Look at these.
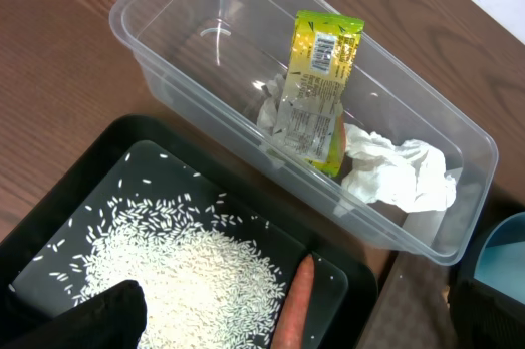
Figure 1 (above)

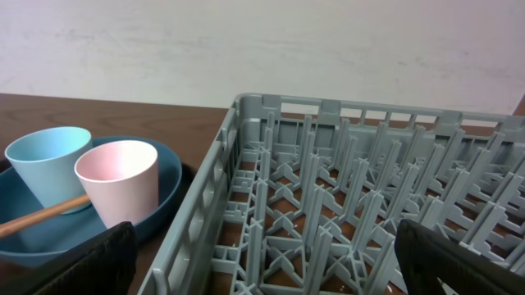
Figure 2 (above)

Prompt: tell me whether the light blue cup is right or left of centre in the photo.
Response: Left

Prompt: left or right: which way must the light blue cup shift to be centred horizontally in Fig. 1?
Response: Left

